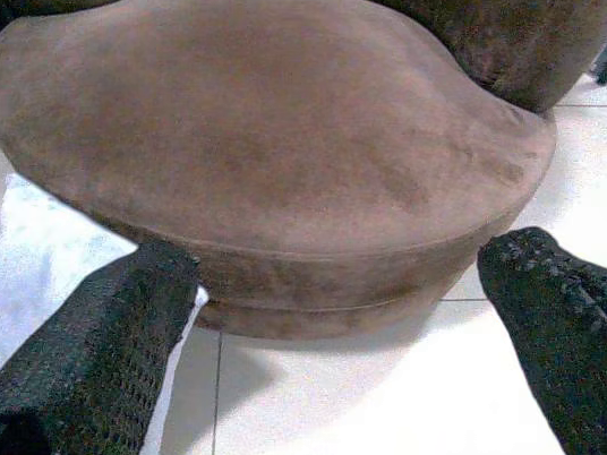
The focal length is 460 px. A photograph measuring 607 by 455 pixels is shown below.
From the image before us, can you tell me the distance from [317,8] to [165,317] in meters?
0.686

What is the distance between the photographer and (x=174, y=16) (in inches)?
24.81

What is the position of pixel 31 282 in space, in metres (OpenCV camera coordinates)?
(-0.281, 0.057, 0.470)

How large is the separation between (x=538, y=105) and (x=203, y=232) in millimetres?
460

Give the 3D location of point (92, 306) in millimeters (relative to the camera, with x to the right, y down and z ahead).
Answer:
(-33, 12, 71)

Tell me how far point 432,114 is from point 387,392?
17.21 inches

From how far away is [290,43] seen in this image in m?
0.591

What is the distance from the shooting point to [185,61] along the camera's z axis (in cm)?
55.0

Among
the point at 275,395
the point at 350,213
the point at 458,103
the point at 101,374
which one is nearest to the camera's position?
the point at 101,374

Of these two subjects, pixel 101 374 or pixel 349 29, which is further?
pixel 349 29

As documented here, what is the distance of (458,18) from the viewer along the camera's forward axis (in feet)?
2.038

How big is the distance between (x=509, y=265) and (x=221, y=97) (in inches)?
18.47

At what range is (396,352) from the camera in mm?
768

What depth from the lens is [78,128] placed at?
0.505 meters

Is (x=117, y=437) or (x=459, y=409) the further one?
(x=459, y=409)

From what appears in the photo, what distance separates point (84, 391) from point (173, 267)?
0.035 meters

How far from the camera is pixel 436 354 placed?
0.769 m

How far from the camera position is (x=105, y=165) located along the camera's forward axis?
485mm

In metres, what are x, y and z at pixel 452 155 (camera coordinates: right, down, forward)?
(0.167, -0.081, 0.513)

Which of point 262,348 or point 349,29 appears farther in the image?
point 262,348

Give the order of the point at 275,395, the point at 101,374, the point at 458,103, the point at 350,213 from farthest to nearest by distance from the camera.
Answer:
the point at 275,395 > the point at 458,103 > the point at 350,213 > the point at 101,374

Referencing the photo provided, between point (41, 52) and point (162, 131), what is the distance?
0.247 m

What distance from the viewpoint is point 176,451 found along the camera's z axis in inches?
26.15
